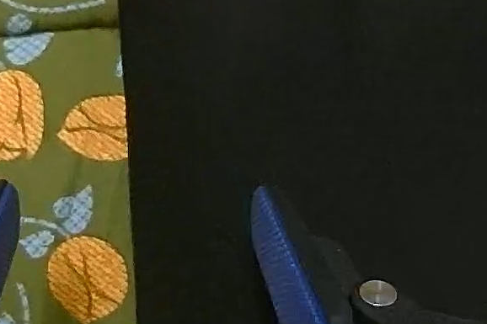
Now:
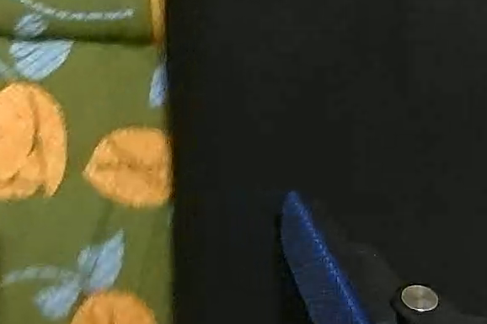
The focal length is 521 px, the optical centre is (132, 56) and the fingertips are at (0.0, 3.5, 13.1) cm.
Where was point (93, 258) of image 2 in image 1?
[67, 207]
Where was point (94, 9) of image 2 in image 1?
[70, 2]
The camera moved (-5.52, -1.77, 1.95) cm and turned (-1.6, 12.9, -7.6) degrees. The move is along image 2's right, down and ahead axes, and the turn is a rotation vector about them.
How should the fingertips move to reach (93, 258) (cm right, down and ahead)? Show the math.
In image 1: (67, 207)
Lens distortion: significant, but it mostly cancels in the depth
Corrected for the turn = (67, 207) rotated by (1.6, -12.9, 7.6) degrees = (-76, 181)
Disparity in x = -76 - 93 = -169 px
Pixels from centre = -76 - 132 = -208 px
Depth = (focal length * move right - pixels from centre * move ahead) / disparity = (521 * (-5.52) - (-208) * 1.95) / (-169) = (-2875.92 - (-405.6)) / (-169) = -2470.32 / (-169) = 14.6 cm
Right of the camera ~ -1.1 cm
Down from the camera ~ 6.0 cm
From the fingertips = (right, down, depth) - fingertips = (-1.1, 6.0, 14.6) - (0.0, 3.5, 13.1) = (-1.1, 2.5, 1.5) cm
If I closed now, would that point be between the fingertips? no
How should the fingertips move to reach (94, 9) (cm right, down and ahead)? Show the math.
In image 1: (70, 2)
Lens distortion: small
Corrected for the turn = (70, 2) rotated by (1.6, -12.9, 7.6) degrees = (-45, -32)
Disparity in x = -45 - 94 = -139 px
Pixels from centre = -45 - 132 = -177 px
Depth = (focal length * move right - pixels from centre * move ahead) / disparity = (521 * (-5.52) - (-177) * 1.95) / (-139) = (-2875.92 - (-345.15)) / (-139) = -2530.77 / (-139) = 18.2 cm
Right of the camera = (x - centre x) * depth / focal length = (94 - 132) * 18.2 / 521 = -1.3 cm
Down from the camera = (y - centre y) * depth / focal length = (9 - 56) * 18.2 / 521 = -1.6 cm
From the fingertips = (right, down, depth) - fingertips = (-1.3, -1.6, 18.2) - (0.0, 3.5, 13.1) = (-1.3, -5.1, 5.1) cm
If I closed now, would that point be between the fingertips? no
